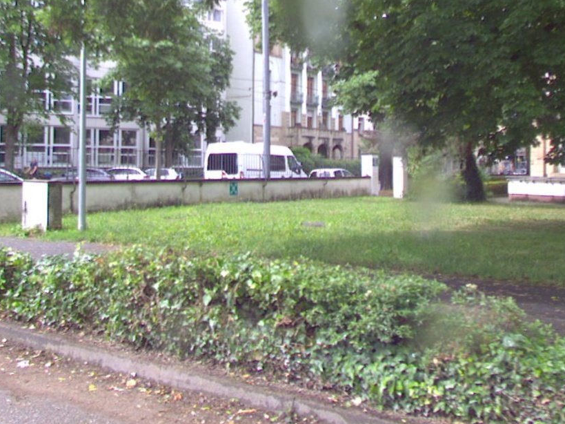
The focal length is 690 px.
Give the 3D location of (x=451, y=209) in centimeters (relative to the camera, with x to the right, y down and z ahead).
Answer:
(439, -8, 1822)

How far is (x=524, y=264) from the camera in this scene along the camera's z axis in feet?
25.9

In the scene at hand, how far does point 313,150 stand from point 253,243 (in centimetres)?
6153

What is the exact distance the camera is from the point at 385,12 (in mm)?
14993

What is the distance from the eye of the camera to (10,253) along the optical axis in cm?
993

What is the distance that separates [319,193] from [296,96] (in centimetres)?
4762

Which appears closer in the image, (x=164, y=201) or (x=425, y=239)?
(x=425, y=239)

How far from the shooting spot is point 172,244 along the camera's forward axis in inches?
409

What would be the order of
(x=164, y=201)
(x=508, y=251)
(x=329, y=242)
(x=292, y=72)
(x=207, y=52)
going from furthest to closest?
(x=292, y=72), (x=207, y=52), (x=164, y=201), (x=329, y=242), (x=508, y=251)

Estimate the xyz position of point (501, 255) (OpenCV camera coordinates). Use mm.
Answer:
(2732, 509, 8843)

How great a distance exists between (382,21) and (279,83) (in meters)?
56.2

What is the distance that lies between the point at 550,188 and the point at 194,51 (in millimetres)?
13262

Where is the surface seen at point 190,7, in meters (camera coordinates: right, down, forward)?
(-1.45, -3.13, 10.59)

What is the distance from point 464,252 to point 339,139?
219 feet

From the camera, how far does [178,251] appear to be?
32.9ft

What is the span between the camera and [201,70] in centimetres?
2346

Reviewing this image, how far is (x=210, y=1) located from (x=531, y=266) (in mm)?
5952

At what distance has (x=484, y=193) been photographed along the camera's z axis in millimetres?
22987

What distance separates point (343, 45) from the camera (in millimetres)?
11639

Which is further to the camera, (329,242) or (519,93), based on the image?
(519,93)

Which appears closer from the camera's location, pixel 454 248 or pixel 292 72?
pixel 454 248

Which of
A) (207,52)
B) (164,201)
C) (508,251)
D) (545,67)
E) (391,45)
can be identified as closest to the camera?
(508,251)

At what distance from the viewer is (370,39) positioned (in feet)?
45.1
